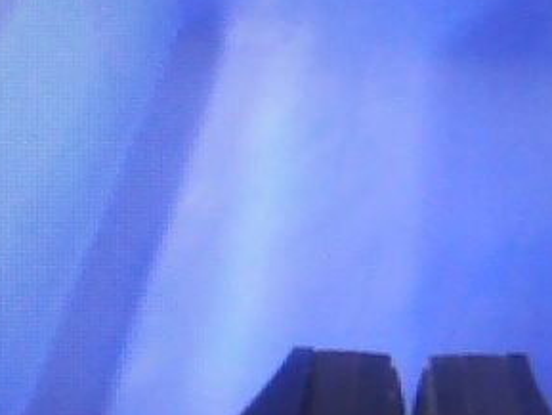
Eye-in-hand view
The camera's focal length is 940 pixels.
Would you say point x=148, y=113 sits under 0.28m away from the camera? no
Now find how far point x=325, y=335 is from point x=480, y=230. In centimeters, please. 11.4cm
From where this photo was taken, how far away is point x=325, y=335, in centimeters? 46.4cm
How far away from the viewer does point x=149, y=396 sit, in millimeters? 440mm
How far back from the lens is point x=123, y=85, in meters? 0.539m
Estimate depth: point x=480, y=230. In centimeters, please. 51.5cm
